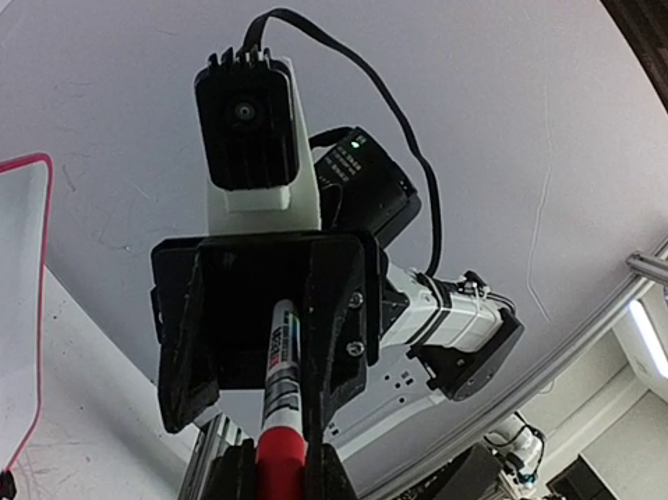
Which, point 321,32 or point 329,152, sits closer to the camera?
point 329,152

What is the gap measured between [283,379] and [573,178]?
71.1cm

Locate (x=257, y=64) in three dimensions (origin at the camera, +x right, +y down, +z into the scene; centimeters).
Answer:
(-2.8, -6.9, 16.5)

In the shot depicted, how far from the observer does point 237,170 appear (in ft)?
0.632

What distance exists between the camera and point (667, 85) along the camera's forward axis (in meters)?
1.944

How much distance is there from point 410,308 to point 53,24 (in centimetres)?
66.6

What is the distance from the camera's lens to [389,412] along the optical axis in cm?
54.0

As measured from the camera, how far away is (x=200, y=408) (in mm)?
170

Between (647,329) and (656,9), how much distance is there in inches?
140.97

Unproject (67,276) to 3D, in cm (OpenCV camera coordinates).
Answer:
(-41.0, 4.6, 65.4)

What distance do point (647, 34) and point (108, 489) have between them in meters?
2.597

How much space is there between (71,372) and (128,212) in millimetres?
253

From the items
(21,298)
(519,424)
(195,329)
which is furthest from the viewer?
(519,424)

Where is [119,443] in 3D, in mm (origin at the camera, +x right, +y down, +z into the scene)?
(-264, 250, 523)

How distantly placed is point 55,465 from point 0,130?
20.77 inches

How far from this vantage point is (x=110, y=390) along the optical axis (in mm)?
583

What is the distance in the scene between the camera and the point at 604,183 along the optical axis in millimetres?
700

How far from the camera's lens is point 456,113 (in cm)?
66.1

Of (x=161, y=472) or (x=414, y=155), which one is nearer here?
(x=161, y=472)

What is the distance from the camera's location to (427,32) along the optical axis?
63.3 cm

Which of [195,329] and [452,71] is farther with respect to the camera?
[452,71]

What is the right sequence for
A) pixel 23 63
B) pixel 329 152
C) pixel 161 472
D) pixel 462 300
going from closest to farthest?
1. pixel 329 152
2. pixel 462 300
3. pixel 161 472
4. pixel 23 63

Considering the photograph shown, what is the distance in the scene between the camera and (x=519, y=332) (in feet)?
1.572
